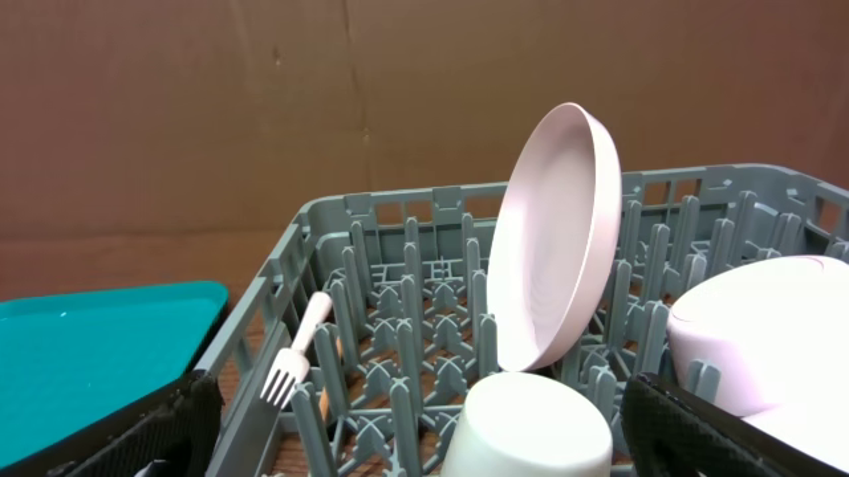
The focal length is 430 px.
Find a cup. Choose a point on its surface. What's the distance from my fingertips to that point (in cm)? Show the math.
Where the fingertips would meet: at (419, 394), depth ~ 9.5 cm
Cup: at (532, 432), depth ~ 15.7 cm
Forward = object depth - fingertip depth = 15.7 - 9.5 = 6.2 cm
Right of the fingertips ~ 4.1 cm
Down from the fingertips ~ 3.7 cm
Distance = sqrt(forward**2 + right**2 + down**2) = sqrt(6.2**2 + 4.1**2 + 3.7**2) = 8.3 cm
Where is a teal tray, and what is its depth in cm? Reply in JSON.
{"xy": [98, 345], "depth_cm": 42.5}
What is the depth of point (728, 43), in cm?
51.1
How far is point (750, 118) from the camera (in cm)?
54.4
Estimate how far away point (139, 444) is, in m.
0.069
